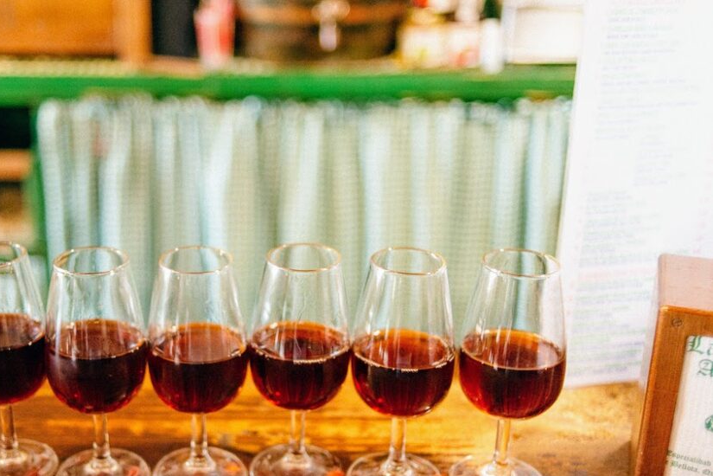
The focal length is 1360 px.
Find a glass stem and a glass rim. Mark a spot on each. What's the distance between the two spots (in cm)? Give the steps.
Glass stem: at (7, 440), depth ~ 87.4 cm
Glass rim: at (520, 274), depth ~ 81.0 cm
Offset in the image plane ~ 33.4 cm
Depth offset = 87.4 - 81.0 = 6.4 cm
Straight-line distance = sqrt(offset in the image plane**2 + depth offset**2) = sqrt(33.4**2 + 6.4**2) = 34.0 cm
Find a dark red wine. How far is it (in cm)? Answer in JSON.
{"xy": [402, 370], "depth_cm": 81.0}
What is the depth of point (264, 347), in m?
0.831
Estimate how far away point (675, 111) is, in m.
0.911
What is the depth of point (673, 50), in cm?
89.9
